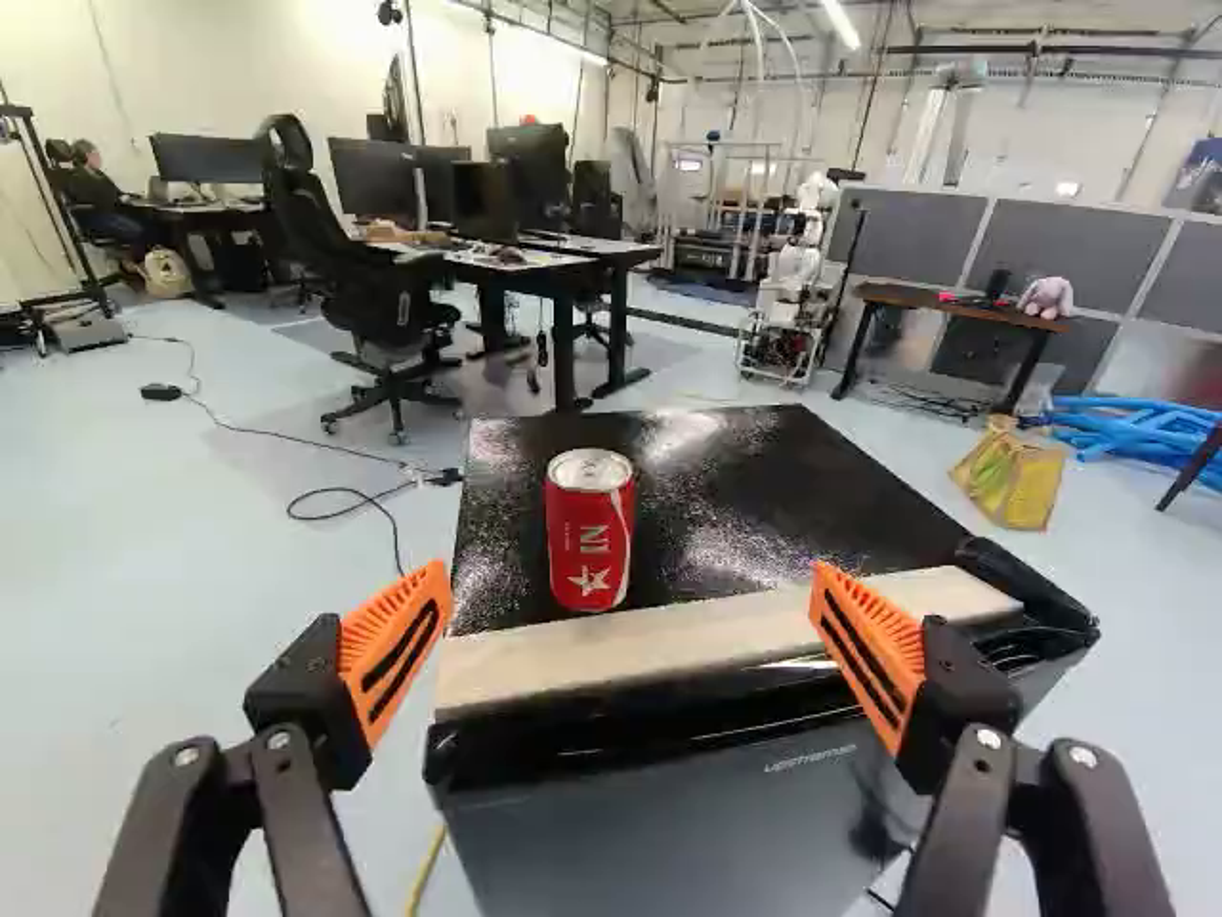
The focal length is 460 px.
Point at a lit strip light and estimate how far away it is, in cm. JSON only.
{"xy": [839, 25], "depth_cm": 524.4}
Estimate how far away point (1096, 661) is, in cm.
129.1
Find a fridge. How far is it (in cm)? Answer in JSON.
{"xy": [802, 478], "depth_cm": 49.9}
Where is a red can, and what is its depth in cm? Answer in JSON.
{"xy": [589, 533], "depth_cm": 28.8}
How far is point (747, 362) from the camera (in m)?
3.06
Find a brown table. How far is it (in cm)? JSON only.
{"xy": [953, 302], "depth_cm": 254.8}
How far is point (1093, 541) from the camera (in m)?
1.78
